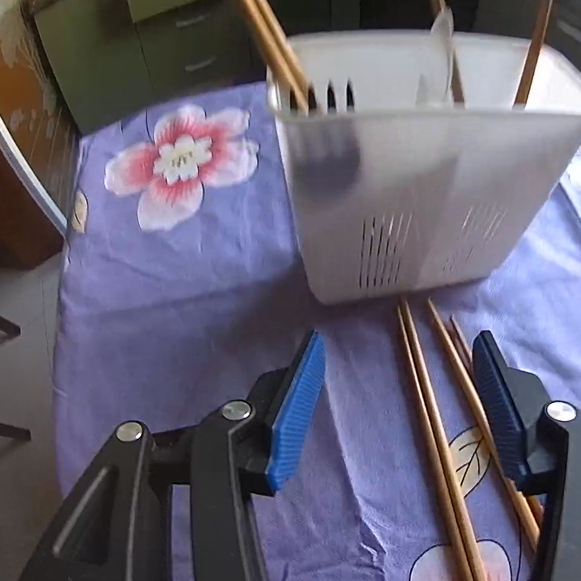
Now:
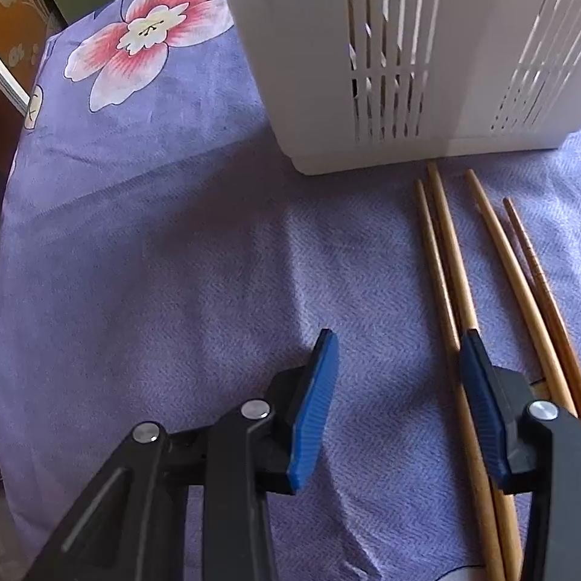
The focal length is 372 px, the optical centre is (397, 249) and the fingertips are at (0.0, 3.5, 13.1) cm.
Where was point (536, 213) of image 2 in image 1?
[470, 324]
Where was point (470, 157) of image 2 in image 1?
[428, 290]
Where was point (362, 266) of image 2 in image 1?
[363, 360]
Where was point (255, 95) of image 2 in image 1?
[282, 241]
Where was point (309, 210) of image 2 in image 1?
[329, 328]
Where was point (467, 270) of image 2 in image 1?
[425, 361]
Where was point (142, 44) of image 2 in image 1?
[177, 175]
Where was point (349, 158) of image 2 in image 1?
[354, 295]
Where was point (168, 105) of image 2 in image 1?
[213, 239]
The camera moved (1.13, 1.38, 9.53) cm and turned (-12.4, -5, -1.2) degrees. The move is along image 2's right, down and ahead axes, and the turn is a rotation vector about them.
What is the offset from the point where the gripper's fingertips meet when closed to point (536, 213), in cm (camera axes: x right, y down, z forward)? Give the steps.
In image 1: (470, 324)
Lens distortion: too large to triangulate
Estimated depth ≈ 15.3 cm
Right of the camera ≈ 6.0 cm
Down from the camera ≈ -1.6 cm
Offset = (right, down, depth) - fingertips = (6.0, -1.6, 15.3) - (0.0, 3.5, 13.1) = (6.0, -5.1, 2.2) cm
Would the fingertips close on that exact spot? no
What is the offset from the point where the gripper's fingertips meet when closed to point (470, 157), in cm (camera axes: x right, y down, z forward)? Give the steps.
In image 1: (428, 290)
Lens distortion: small
Without the rotation = (428, 290) rotated by (12.4, 5, 1.2) degrees = (461, 210)
Shift in y = 210 - 157 = 53 px
Pixels from centre = 210 - 249 = -39 px
Depth = (focal length · move down - pixels from centre · move ahead) / shift = (372 · 1.38 - (-39) · 9.53) / 53 = (513.36 - (-371.67)) / 53 = 885.03 / 53 = 16.7 cm
Right of the camera ≈ 3.4 cm
Down from the camera ≈ -4.3 cm
Offset = (right, down, depth) - fingertips = (3.4, -4.3, 16.7) - (0.0, 3.5, 13.1) = (3.4, -7.8, 3.6) cm
Would the fingertips close on that exact spot? no
